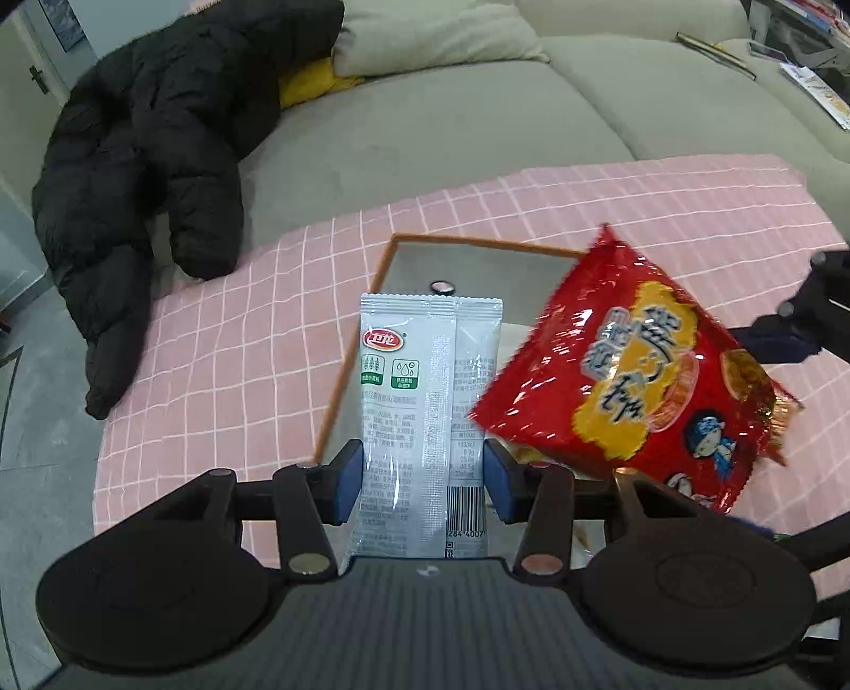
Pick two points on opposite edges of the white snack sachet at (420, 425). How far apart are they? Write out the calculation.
Actual size ≈ 4.8 cm
Edge pixels: (361, 423), (476, 428)
Size in pixels = √((476 - 361)² + (428 - 423)²) = 115 px
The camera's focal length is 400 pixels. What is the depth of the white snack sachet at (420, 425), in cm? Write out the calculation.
Depth = focal length · actual size / size in pixels = 400 · 4.8 / 115 = 16.7 cm
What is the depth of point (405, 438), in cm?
15.7
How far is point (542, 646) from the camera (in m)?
0.042
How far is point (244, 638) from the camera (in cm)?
4.2
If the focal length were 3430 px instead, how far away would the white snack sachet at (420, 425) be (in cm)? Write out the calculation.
Depth = focal length · actual size / size in pixels = 3430 · 4.8 / 115 = 143.2 cm
